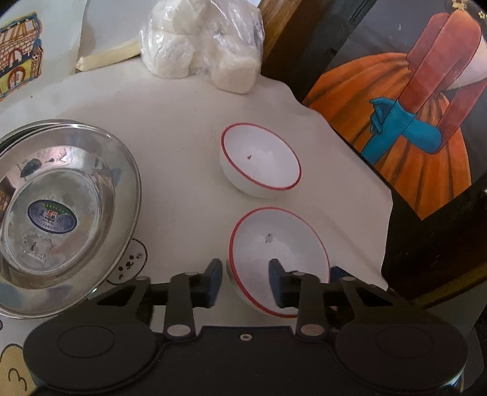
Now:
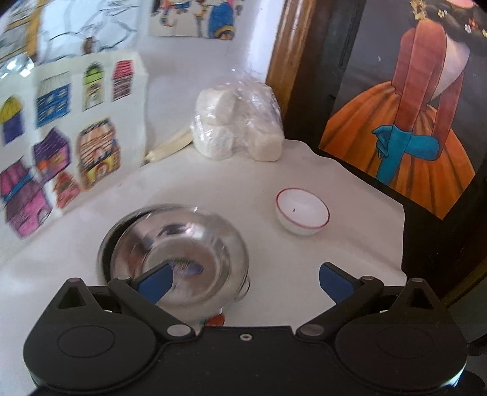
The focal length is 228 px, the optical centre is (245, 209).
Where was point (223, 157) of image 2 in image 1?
[173, 76]
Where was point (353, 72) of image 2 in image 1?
[365, 32]
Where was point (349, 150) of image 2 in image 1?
[338, 113]
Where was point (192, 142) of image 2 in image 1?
[139, 54]
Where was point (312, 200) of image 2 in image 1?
[280, 149]
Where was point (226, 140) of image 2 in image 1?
[181, 54]
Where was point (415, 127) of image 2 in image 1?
[421, 112]
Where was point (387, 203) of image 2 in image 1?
[374, 183]
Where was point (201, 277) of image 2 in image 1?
[69, 236]
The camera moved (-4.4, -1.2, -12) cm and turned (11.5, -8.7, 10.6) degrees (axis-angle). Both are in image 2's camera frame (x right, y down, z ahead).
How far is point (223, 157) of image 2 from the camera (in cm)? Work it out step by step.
Same point in image 1: (173, 76)
Lens distortion: too large to triangulate
Depth by eye ≈ 45.4 cm
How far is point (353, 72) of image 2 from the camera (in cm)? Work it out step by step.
Same point in image 1: (365, 32)
Lens distortion: too large to triangulate
Depth by eye ≈ 57.7 cm
